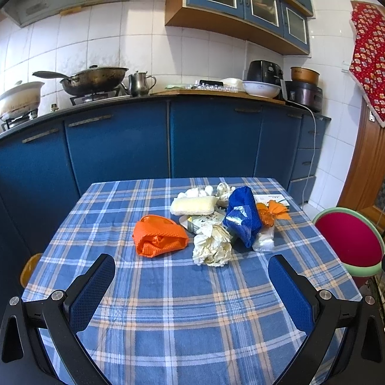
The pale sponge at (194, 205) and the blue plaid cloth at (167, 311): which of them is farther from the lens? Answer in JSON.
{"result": "pale sponge"}

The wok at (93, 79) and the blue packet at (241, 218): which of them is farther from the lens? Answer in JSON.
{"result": "wok"}

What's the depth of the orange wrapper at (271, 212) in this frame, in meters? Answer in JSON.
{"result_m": 0.297}

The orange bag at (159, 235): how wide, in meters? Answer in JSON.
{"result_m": 0.085}

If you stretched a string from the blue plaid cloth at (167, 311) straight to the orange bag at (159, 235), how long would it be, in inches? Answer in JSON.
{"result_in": 4.6}

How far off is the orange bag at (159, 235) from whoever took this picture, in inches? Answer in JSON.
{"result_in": 10.9}

